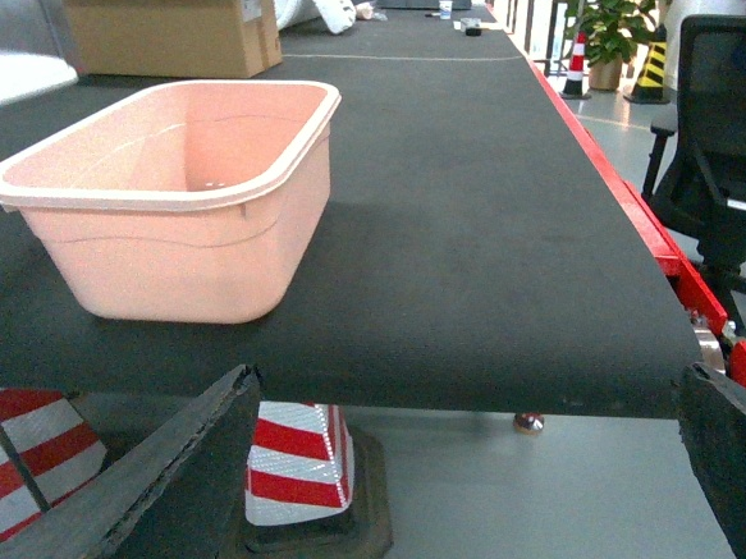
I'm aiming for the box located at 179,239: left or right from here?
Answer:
Should be left.
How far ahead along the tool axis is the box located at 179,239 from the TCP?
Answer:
The box located at 179,239 is 274 millimeters ahead.
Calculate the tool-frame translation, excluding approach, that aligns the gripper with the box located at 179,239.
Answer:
You'd move 199 millimeters left and 114 millimeters down.
